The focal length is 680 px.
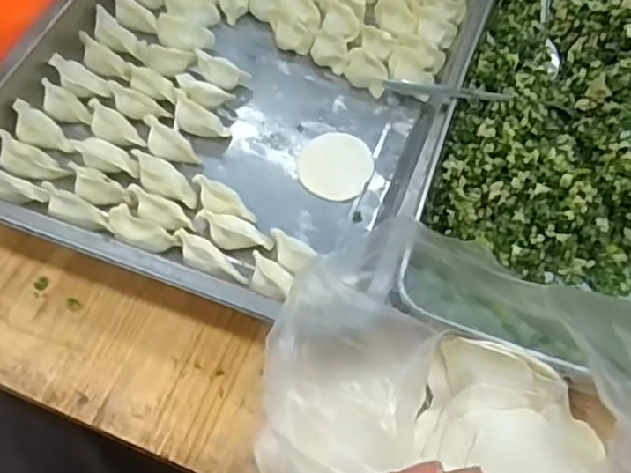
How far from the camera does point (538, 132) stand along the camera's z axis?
51.6 cm

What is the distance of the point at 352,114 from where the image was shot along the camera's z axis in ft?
1.804

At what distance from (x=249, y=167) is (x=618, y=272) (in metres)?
0.281

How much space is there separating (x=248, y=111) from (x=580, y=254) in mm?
280

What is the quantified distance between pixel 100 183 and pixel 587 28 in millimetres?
408

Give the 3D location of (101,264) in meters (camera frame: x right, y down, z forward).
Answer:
(-0.153, 0.020, 0.489)

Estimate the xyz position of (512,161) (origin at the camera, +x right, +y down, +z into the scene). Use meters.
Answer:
(0.144, -0.055, 0.494)

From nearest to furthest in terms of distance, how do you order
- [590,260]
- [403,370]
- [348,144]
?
[403,370] → [590,260] → [348,144]

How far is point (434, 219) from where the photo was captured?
0.483 meters

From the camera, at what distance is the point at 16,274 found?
48.0 centimetres

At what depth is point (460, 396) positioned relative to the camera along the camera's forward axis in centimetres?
42.4

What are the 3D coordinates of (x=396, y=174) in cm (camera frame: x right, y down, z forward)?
(6.1, -4.7, 51.2)

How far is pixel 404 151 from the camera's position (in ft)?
1.721

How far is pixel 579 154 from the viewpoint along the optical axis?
0.508m

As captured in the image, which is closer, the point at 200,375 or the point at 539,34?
the point at 200,375

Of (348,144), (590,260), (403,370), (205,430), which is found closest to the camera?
(403,370)

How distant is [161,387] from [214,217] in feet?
0.388

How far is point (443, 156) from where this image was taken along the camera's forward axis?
0.486m

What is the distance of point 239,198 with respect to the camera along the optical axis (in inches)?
19.20

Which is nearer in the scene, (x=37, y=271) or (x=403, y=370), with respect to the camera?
(x=403, y=370)

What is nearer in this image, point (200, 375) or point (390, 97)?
point (200, 375)

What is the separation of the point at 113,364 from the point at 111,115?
0.615 feet

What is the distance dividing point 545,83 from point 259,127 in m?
0.235
